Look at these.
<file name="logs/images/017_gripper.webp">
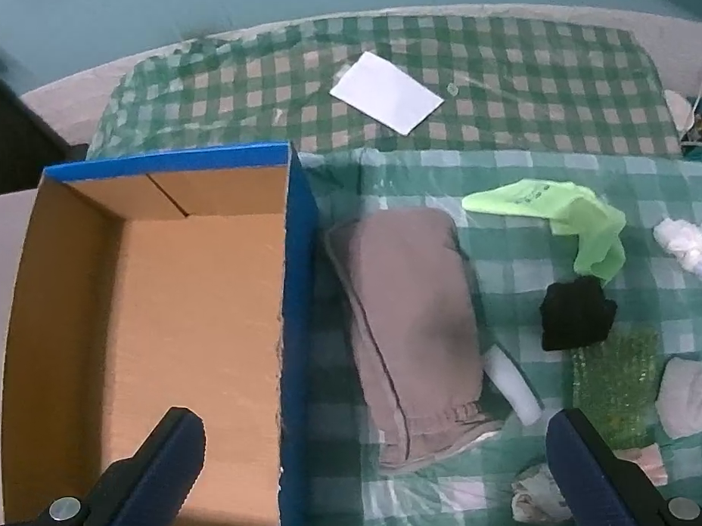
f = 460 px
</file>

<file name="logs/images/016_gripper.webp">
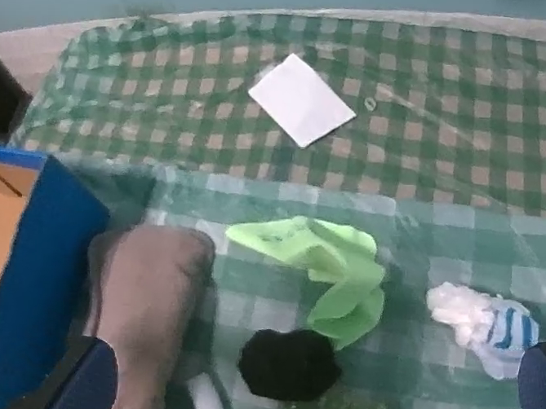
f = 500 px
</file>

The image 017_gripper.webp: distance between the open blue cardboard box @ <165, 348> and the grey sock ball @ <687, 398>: 434 millimeters
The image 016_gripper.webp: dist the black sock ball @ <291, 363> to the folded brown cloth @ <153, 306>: 119 millimeters
